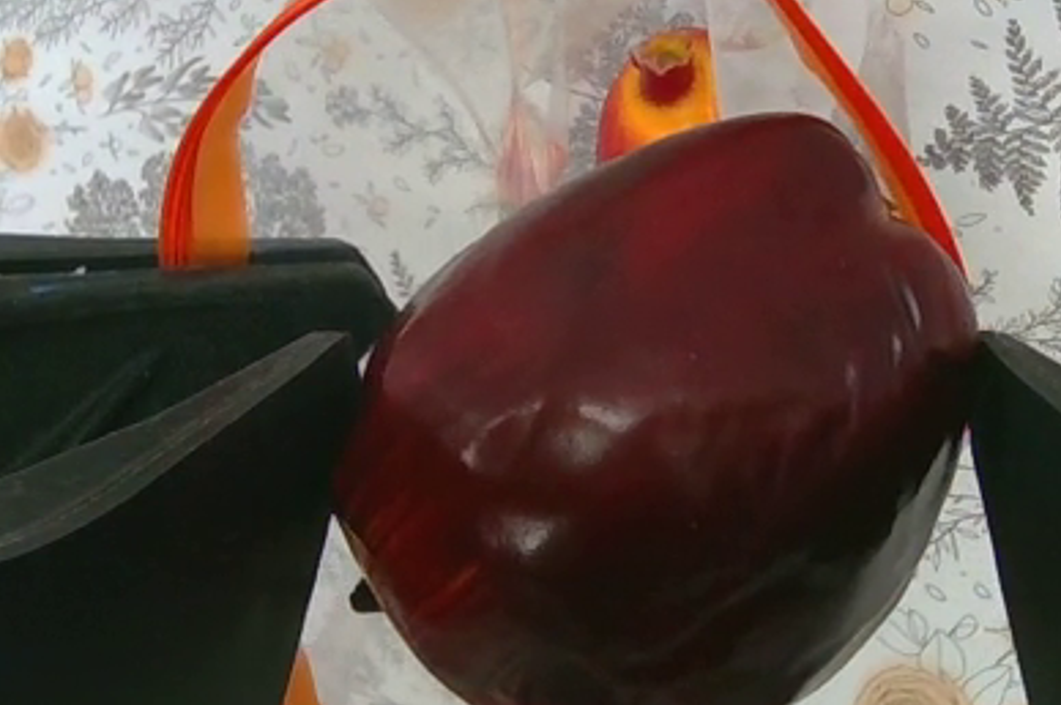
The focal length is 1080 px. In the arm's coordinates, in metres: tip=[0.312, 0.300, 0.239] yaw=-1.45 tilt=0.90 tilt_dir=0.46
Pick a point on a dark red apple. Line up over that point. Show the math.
Dark red apple: pixel (641, 509)
Where the gripper would land: (658, 360)
Offset right in the picture ≈ 0.014 m
Offset up in the picture ≈ -0.010 m
Picture right, in the arm's axes = (cos(yaw), sin(yaw)) = (cos(-1.45), sin(-1.45)) = (0.121, -0.993)
Picture up, in the arm's axes = (-sin(yaw), cos(yaw)) = (0.993, 0.121)
Move = offset right × picture right + offset up × picture up = 0.014 × (0.121, -0.993) + (-0.010) × (0.993, 0.121) = (-0.008, -0.015) m
New position = tip + move = (0.312, 0.300) + (-0.008, -0.015) = (0.304, 0.285) m
Distance to move = √((-0.008)² + (-0.015)²) = 0.017 m
Lined up to begin with (within 0.02 m)? 0.017 < 0.02, so yes
